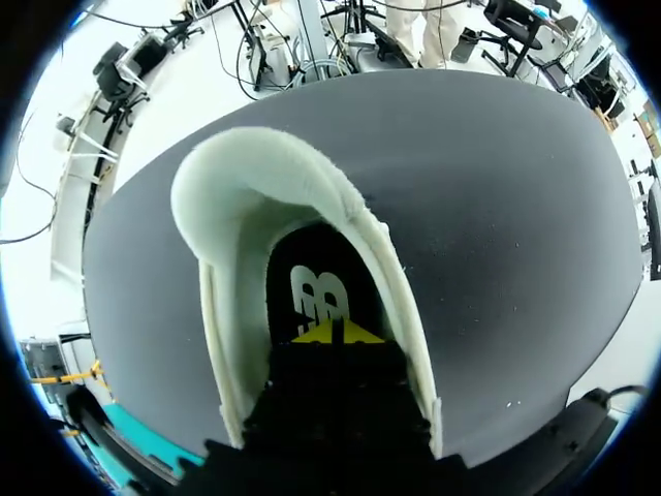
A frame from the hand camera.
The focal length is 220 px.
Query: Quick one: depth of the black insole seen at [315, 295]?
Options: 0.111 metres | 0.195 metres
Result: 0.111 metres
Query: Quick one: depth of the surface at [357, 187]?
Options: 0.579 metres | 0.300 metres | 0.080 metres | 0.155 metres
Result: 0.155 metres
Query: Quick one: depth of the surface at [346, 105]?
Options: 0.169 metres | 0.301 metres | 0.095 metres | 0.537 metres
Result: 0.169 metres
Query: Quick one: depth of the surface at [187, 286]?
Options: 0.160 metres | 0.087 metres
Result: 0.160 metres
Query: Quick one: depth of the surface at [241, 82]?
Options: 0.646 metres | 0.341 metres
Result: 0.646 metres
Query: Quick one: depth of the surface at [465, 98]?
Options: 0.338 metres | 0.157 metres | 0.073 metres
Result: 0.157 metres
